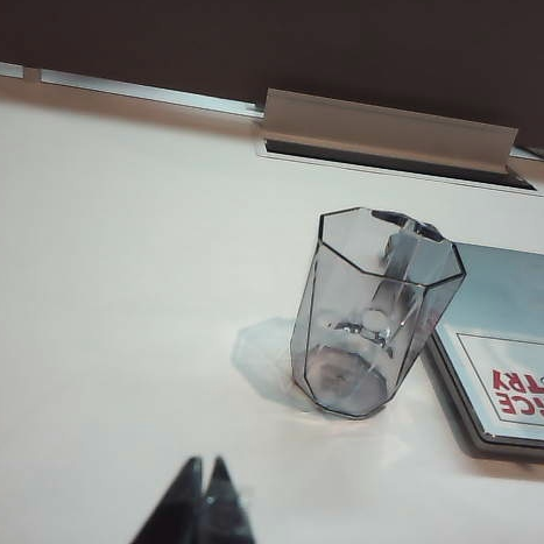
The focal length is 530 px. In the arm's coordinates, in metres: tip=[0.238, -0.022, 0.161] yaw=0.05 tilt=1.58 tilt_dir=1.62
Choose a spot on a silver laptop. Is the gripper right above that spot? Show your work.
Silver laptop: pixel (525, 345)
Going straight down, the gripper lands: below the image
Gap right in the image ≈ 0.212 m
Gap up in the image ≈ 0.233 m
Image right, in the arm's axes = (cos(yaw), sin(yaw)) = (cos(0.05), sin(0.05)) = (0.999, 0.050)
Image up, in the arm's axes = (-sin(yaw), cos(yaw)) = (-0.050, 0.999)
Move = gap right * image right + gap up * image up = 0.212 * (0.999, 0.050) + 0.233 * (-0.050, 0.999) = (0.200, 0.243) m
New position = tip + move = (0.238, -0.022) + (0.200, 0.243) = (0.438, 0.221) m
Distance to move = sqrt(0.200^2 + 0.243^2) = 0.315 m
Lined up (within 0.02 m)? 0.315 >= 0.02, so no
